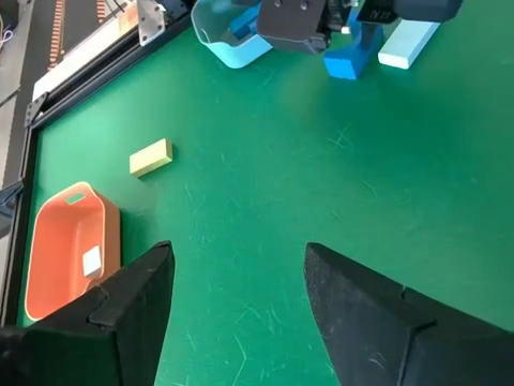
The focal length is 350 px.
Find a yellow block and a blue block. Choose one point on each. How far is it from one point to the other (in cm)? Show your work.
Yellow block: pixel (152, 157), depth: about 44.8 cm
Blue block: pixel (347, 59), depth: about 32.6 cm
Difference in the image plane: about 21.8 cm
Depth difference = 44.8 - 32.6 = 12.2 cm
Straight-line distance = sqrt(difference in the image plane^2 + depth difference^2) = sqrt(21.8^2 + 12.2^2) = 25.0 cm
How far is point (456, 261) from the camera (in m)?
0.245
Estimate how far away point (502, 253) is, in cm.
23.3
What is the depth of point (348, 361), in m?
0.079
